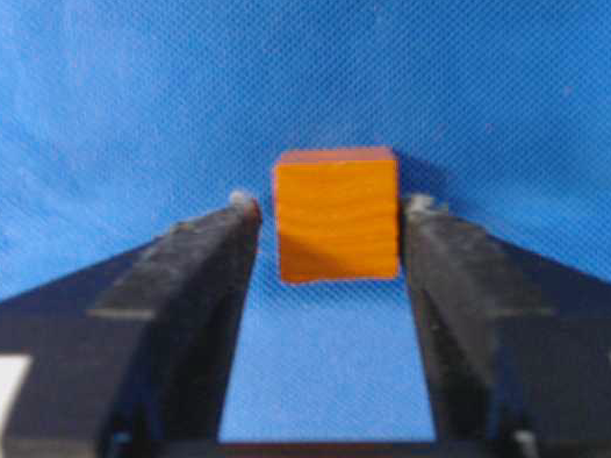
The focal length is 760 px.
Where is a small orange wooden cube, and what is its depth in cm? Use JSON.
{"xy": [337, 215], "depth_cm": 16.4}
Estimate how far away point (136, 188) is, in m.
0.176
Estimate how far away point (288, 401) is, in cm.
18.5
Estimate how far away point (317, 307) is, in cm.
18.1
